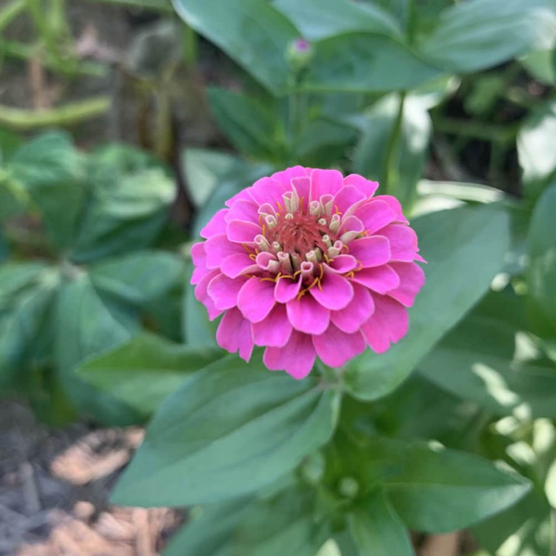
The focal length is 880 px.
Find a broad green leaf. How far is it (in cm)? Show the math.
Pixel: (228, 435)
Opposite edges: (116, 486), (331, 391)
Apparent size = √((331 - 116)² + (486 - 391)²) = 235 px
Physical size ≈ 6.8 cm
Depth = focal length · physical size / apparent size = 880 · 6.8 / 235 = 25.5 cm
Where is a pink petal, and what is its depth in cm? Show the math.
Pixel: (235, 334)
Opposite edges: (226, 311), (247, 362)
Apparent size = √((247 - 226)² + (362 - 311)²) = 55 px
Physical size ≈ 1.3 cm
Depth = focal length · physical size / apparent size = 880 · 1.3 / 55 = 20.8 cm
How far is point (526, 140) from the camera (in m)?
0.332
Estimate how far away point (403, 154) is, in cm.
34.5
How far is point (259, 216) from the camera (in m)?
0.216
